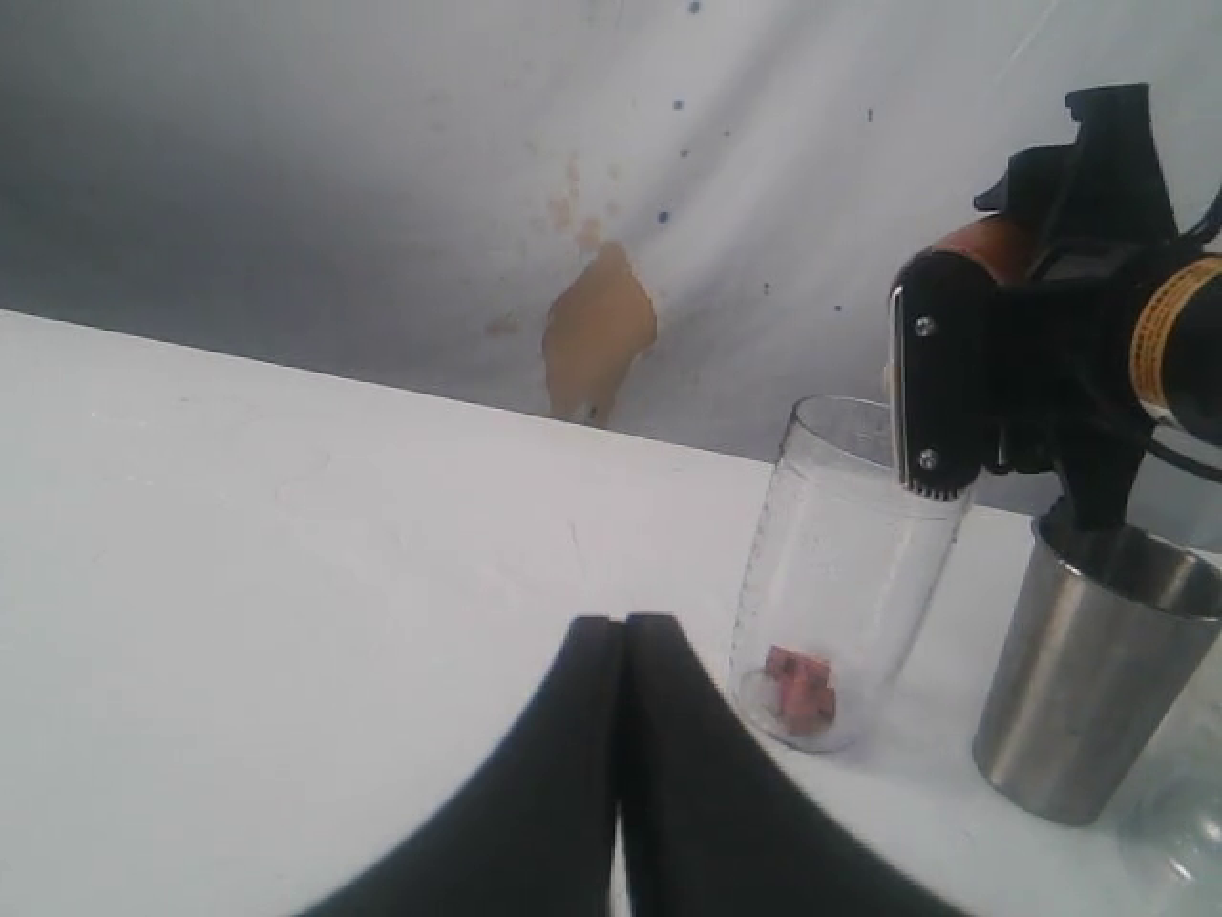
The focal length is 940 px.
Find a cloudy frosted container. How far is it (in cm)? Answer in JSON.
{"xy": [850, 549], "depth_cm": 39.3}
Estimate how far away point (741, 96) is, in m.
0.777
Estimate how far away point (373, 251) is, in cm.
85.6
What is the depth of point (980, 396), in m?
0.318
